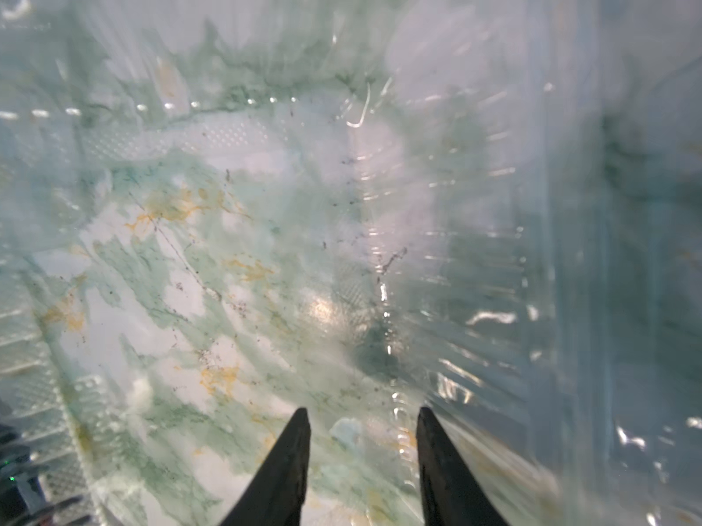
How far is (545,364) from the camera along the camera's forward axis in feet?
0.283

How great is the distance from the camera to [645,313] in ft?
0.243

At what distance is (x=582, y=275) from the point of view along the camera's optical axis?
0.078 m

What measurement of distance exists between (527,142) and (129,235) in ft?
0.595

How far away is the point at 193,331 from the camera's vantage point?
0.151m

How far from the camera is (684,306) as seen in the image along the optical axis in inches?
2.77

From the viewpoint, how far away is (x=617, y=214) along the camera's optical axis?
72 mm

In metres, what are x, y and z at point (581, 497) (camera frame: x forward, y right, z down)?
(0.090, 0.070, 0.067)

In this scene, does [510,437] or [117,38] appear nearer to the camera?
[510,437]

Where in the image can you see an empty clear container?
(214, 136)

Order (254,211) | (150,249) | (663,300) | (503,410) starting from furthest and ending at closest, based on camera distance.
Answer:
(150,249) > (254,211) > (503,410) > (663,300)

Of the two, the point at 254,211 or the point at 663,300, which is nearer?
the point at 663,300

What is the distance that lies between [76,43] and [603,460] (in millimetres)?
260

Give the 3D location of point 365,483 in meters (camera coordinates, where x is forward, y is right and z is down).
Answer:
(0.124, 0.006, 0.086)

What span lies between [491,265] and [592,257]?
0.079ft

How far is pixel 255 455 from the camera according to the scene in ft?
0.493

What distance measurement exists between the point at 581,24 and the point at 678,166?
3.8 cm

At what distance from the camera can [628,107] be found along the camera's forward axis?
0.219 feet
